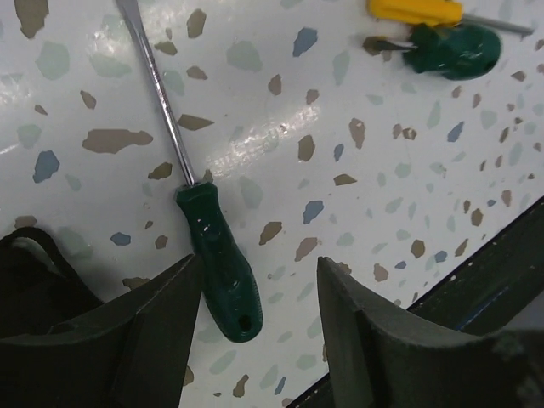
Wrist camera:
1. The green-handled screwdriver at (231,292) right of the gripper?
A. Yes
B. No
B
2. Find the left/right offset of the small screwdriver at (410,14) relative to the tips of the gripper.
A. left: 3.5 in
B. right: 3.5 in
B
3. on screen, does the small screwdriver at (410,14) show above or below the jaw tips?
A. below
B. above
B
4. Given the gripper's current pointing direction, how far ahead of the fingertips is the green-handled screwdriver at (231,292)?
0.2 in
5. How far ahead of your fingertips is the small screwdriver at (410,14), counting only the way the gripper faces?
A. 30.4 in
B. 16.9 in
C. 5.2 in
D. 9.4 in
C
